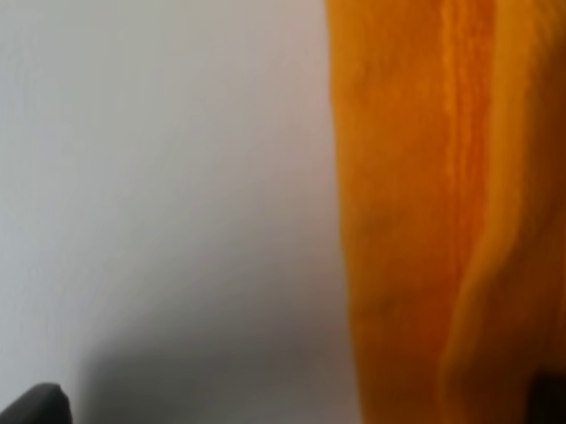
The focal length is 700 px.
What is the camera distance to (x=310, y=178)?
0.405 feet

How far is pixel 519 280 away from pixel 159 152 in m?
0.062

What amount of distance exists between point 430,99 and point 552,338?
41 millimetres

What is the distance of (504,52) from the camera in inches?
4.02

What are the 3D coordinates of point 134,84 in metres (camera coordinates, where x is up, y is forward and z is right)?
(0.022, 0.120, -0.025)

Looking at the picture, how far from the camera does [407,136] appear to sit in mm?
108

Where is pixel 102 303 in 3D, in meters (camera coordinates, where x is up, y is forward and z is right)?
(-0.016, 0.122, -0.032)

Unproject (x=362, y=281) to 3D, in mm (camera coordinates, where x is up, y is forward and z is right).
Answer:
(-12, 116, 13)

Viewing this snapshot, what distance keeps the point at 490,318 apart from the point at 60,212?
73mm

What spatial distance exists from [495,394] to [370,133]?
0.045 metres

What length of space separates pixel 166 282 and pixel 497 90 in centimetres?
6.3

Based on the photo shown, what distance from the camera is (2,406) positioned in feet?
0.399

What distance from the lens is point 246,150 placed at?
12.2 centimetres

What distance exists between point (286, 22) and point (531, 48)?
1.62 inches

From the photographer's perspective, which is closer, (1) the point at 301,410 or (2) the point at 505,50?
(2) the point at 505,50

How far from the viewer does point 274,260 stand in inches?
4.89

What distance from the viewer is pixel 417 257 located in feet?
0.365

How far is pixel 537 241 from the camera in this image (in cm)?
10.5

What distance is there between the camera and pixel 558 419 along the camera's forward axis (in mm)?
96
